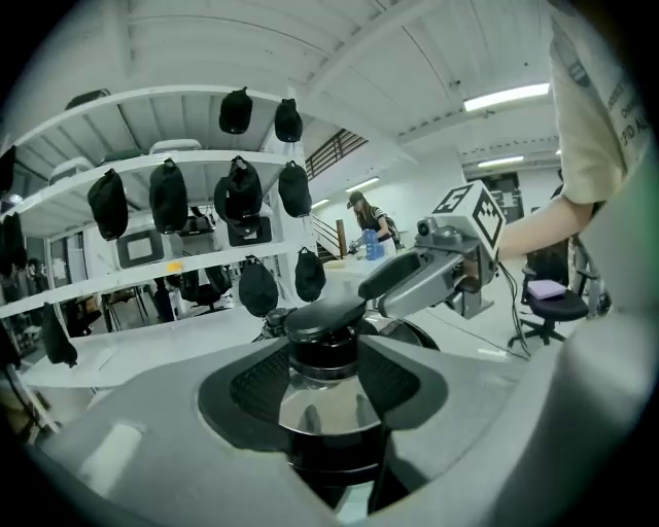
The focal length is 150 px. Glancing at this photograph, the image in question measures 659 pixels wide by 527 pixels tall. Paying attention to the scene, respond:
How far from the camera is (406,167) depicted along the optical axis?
3.549 m

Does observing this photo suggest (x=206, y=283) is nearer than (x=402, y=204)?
Yes

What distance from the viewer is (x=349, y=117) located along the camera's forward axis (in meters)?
1.723

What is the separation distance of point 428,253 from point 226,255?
61.9cm

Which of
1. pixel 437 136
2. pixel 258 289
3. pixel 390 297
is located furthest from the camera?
pixel 437 136

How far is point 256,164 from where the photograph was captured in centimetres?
60.5

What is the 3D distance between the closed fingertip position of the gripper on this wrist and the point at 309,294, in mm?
608

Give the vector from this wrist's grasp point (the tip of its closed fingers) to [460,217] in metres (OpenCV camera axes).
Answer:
(0.131, -0.098, 0.017)

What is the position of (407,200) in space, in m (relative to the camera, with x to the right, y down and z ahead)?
(2.221, -1.652, 3.752)

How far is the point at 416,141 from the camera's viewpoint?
2297 mm

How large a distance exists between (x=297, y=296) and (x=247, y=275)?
603 millimetres

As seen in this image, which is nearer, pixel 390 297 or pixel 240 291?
pixel 390 297

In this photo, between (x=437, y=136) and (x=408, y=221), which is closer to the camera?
(x=437, y=136)

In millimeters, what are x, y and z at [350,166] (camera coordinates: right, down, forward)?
(701, -2583, 3808)

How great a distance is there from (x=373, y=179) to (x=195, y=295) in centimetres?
445.4

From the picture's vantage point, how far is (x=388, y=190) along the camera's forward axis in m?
4.089

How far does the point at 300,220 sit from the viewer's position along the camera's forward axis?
76.1cm

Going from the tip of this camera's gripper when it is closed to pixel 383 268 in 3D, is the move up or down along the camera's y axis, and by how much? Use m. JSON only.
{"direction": "up", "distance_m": 0.044}

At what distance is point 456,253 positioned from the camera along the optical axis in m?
0.130

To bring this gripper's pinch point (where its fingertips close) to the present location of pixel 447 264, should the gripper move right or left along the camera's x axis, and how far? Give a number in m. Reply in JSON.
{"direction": "right", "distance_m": 0.109}

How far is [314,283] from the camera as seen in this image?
691mm

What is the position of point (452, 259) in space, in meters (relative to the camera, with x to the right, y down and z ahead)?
(0.123, -0.001, 0.126)

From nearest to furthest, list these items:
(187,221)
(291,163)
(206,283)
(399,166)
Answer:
1. (291,163)
2. (187,221)
3. (206,283)
4. (399,166)

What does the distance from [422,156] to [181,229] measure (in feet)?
15.746

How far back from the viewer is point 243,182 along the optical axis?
48.9 cm

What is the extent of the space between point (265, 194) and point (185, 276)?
110.0cm

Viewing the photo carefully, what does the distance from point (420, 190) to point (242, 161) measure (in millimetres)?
4272
